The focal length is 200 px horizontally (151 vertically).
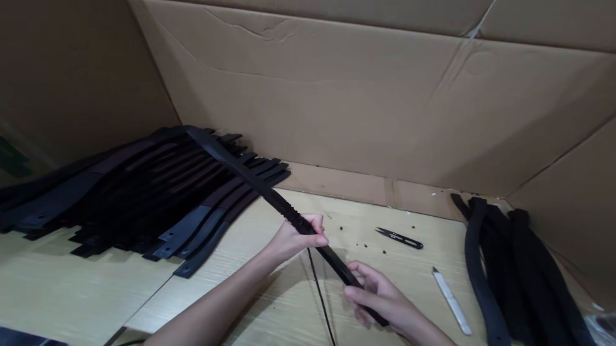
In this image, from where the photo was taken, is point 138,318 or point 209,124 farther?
point 209,124

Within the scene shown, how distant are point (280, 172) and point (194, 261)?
0.346 meters

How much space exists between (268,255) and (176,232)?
0.217 m

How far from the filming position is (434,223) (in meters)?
0.444

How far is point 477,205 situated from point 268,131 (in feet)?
2.113

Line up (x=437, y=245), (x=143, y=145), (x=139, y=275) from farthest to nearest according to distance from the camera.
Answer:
(x=143, y=145), (x=437, y=245), (x=139, y=275)

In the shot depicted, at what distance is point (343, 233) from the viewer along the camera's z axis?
1.322ft

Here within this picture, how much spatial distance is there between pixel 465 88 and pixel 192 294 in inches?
28.64

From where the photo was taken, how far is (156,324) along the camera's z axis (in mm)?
256

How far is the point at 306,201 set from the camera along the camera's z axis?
49.6 centimetres

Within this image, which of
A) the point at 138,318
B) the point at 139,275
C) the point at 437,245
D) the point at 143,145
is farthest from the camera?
the point at 143,145

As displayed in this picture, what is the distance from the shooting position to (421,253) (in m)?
0.363

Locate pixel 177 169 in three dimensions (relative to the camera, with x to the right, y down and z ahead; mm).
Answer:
(-269, -7, 442)

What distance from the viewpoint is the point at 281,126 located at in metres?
0.611

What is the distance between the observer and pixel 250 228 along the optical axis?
15.98 inches

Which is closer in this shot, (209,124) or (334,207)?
(334,207)

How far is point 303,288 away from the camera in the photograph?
0.295 meters

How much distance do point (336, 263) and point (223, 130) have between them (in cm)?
60.9

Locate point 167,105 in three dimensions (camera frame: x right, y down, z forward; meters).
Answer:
(-0.413, -0.261, 0.659)

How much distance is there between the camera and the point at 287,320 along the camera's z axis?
0.254 m

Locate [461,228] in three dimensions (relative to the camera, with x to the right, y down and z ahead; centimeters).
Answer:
(37.4, 18.2, 43.1)

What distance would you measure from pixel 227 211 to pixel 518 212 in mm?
709

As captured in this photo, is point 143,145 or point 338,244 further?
point 143,145
